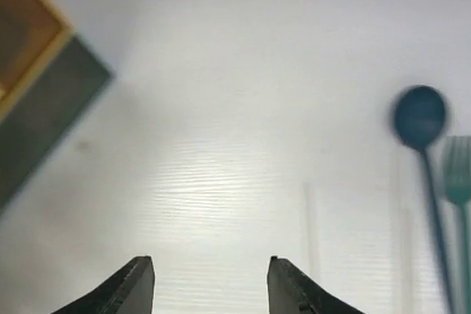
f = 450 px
[request] For a loop over y counting up from 0 in top-left-origin pixel coordinates, which is reached first, the teal handle at (464,223) or the teal fork at (459,153)?
[reply] The teal fork
[request] Could the gripper sweep through the whole left half of the photo and hit the teal handle at (464,223)?
[reply] No
[request] If the teal handle at (464,223) swapped spots with whatever lies at the centre of the frame, would the teal handle at (464,223) head right or left?
[reply] Left
[request] Seen from the wrist camera, if the teal fork at (459,153) were carried over to a box held by the gripper, which way would the teal fork at (459,153) move, right or left?
[reply] Left
